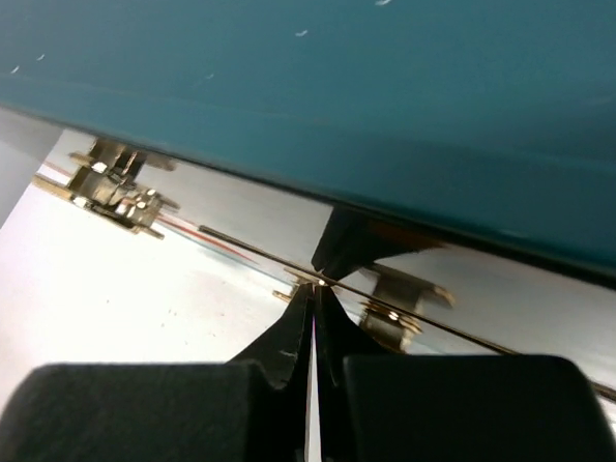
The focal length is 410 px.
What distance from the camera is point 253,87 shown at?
6.7 centimetres

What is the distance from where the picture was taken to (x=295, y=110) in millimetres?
61

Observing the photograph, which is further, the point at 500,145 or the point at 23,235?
the point at 23,235

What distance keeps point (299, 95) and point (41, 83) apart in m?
0.07

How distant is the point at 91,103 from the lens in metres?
0.08

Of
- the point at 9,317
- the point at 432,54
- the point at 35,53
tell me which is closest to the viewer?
the point at 432,54

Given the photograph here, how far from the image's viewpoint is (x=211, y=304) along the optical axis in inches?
13.64

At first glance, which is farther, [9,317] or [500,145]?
[9,317]

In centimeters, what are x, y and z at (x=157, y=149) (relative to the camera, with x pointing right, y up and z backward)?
(-2.6, 1.4, -7.1)

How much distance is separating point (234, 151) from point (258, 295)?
10.86 inches

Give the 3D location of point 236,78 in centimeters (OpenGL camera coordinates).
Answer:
(-1.2, 2.6, -6.9)

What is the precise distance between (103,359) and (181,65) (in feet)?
1.23

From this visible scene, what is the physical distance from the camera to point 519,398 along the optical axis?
32 millimetres

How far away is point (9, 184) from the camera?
60.9 cm

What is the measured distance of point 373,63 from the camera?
5.8 cm

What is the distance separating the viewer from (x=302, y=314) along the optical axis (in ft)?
0.37

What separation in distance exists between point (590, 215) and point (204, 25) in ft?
0.24

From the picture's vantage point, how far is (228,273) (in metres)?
0.35

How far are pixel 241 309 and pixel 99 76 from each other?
0.26 m

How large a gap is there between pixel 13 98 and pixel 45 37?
0.069 feet

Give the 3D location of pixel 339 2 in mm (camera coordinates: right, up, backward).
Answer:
(5, 37, -66)

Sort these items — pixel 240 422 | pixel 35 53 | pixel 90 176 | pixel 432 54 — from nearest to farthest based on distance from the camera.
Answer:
1. pixel 240 422
2. pixel 432 54
3. pixel 35 53
4. pixel 90 176
